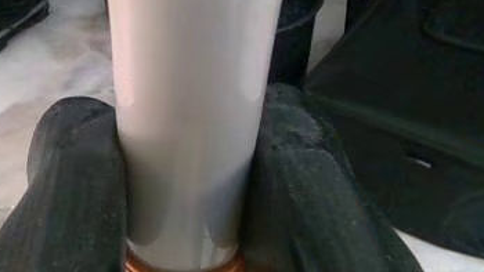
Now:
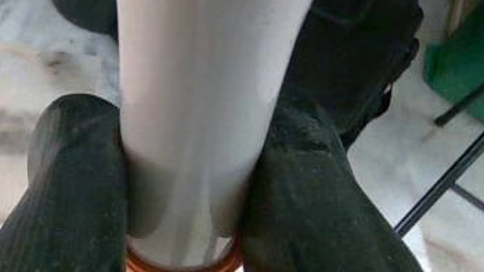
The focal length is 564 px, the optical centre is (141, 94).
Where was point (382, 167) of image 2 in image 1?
out of view
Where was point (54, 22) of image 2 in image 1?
hidden
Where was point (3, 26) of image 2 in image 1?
hidden
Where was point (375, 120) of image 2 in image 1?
out of view
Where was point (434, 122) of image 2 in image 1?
out of view
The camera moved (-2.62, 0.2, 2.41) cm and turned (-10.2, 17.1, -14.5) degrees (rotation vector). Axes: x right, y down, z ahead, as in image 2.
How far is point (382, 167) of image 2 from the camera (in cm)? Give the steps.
Same point in image 1: out of view, so can't triangulate
Depth ≈ 113.0 cm
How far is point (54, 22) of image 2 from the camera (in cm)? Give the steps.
Same point in image 1: hidden, so can't triangulate
Depth ≈ 115.3 cm
